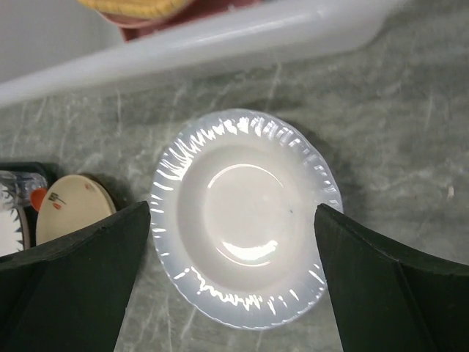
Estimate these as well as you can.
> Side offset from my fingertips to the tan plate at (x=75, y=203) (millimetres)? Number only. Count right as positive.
-207
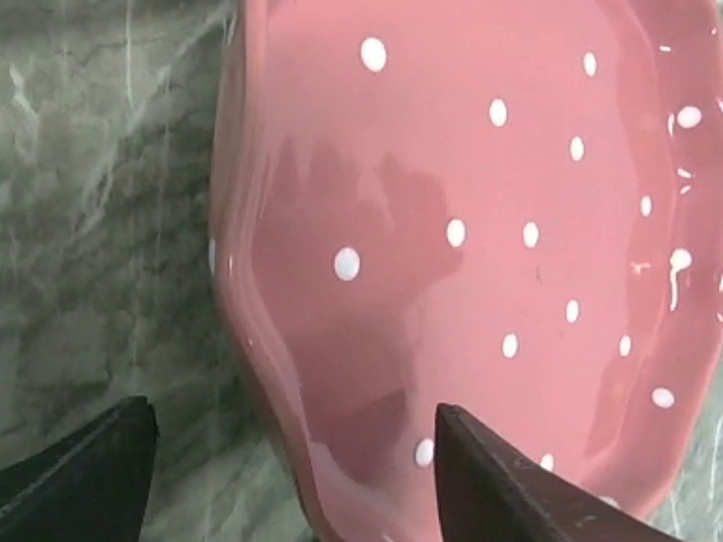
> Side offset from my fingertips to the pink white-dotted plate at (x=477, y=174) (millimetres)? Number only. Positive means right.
42
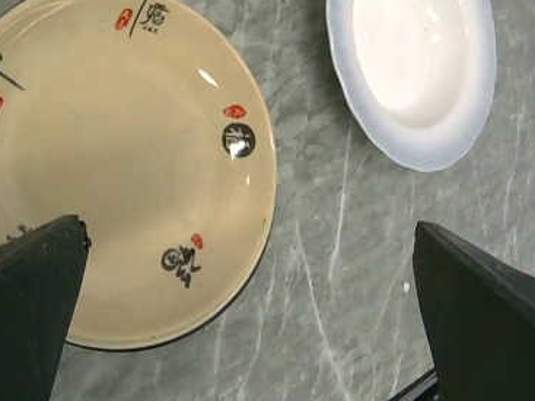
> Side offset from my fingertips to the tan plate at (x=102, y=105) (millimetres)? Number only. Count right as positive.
-69
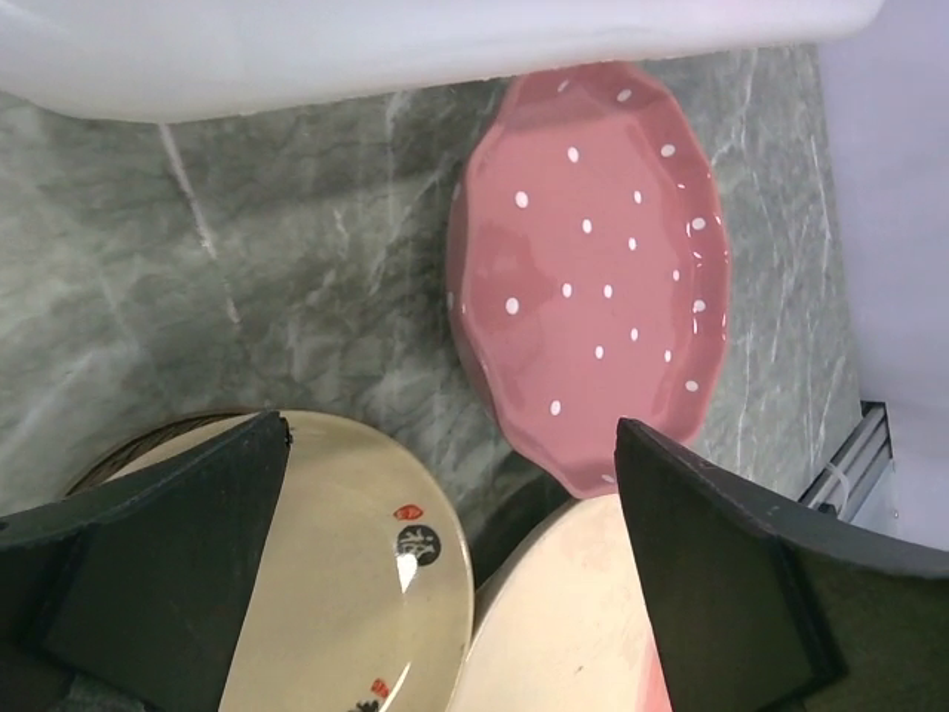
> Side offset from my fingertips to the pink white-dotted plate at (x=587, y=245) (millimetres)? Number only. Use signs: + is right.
56
